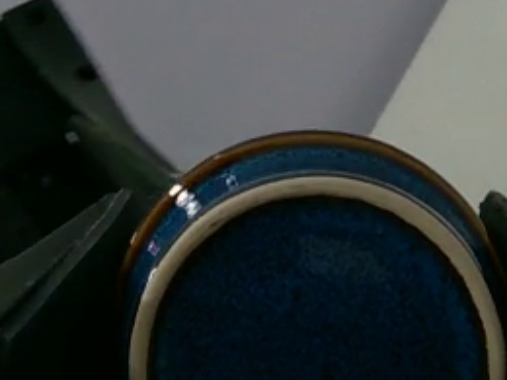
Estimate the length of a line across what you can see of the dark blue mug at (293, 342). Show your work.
Real span ≈ 5.0 cm
Endpoints: (123, 342), (502, 342)
Span in the image = 502 − 123 = 379 px
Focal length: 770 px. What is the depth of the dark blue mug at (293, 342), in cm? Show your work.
Distance from the camera = focal length × real span / span in the image = 770 × 5.0 / 379 = 10.2 cm
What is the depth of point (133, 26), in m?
0.77
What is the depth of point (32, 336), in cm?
8.4
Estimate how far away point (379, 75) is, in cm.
86.6
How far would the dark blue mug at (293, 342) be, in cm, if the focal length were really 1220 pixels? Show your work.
Distance from the camera = focal length × real span / span in the image = 1220 × 5.0 / 379 = 16.1 cm
